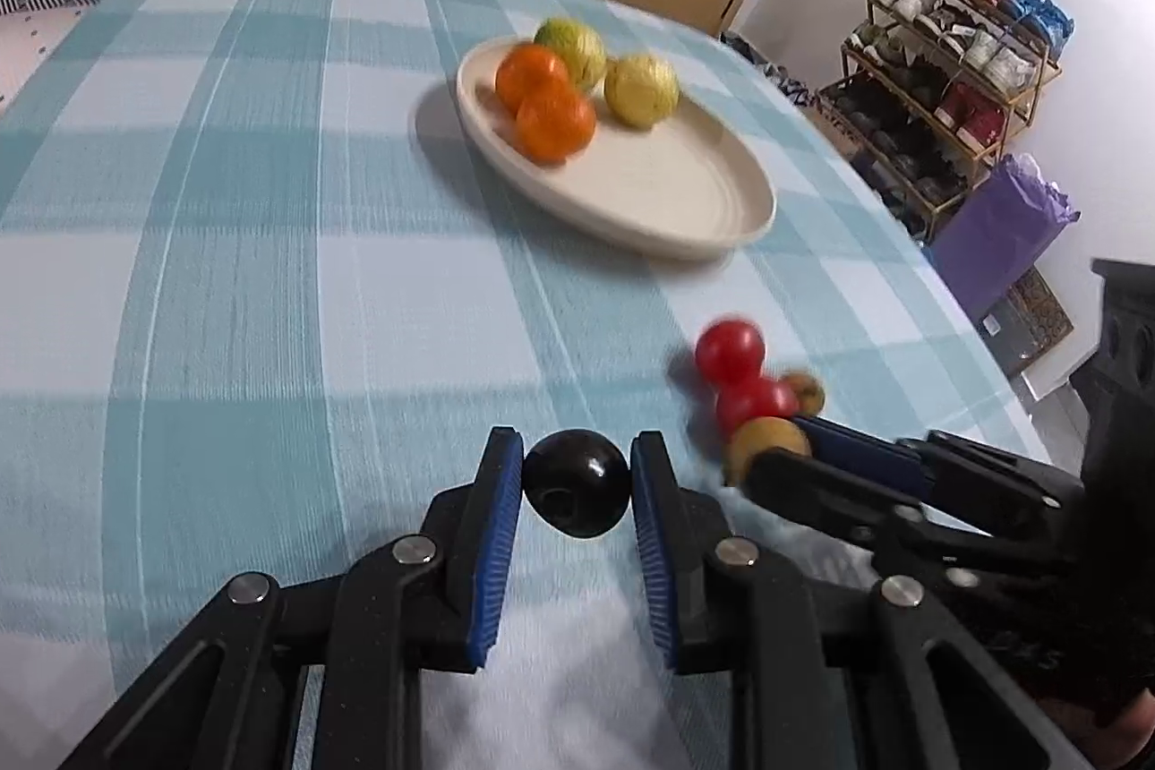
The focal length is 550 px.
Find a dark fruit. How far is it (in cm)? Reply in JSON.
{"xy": [574, 471], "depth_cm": 12.5}
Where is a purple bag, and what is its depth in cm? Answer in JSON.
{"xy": [1012, 217], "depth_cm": 127.2}
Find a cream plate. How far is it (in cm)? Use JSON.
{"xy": [679, 188], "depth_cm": 36.1}
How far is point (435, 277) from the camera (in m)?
0.230
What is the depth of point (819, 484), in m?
0.173
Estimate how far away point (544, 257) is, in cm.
26.5
